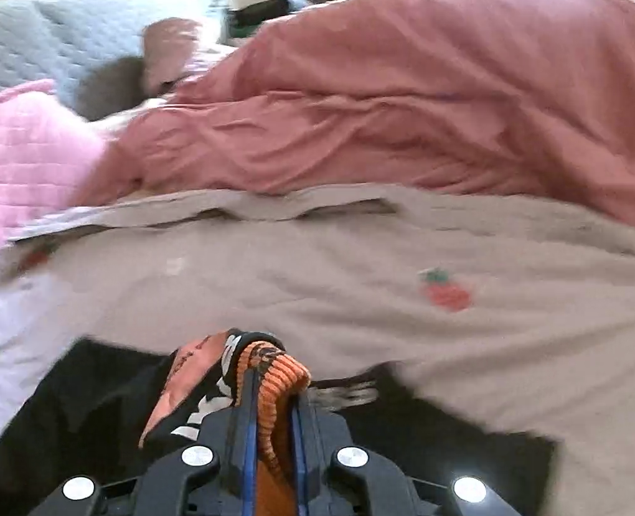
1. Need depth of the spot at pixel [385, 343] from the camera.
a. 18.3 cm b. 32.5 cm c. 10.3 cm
b
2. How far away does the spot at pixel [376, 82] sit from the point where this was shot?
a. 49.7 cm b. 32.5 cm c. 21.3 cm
a
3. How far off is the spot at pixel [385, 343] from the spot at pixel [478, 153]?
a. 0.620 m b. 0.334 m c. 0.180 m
b
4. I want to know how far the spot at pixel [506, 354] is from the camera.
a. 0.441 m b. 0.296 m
b
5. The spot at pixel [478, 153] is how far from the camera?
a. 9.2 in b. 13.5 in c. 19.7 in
c
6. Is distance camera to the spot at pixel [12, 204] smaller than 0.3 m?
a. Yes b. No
b
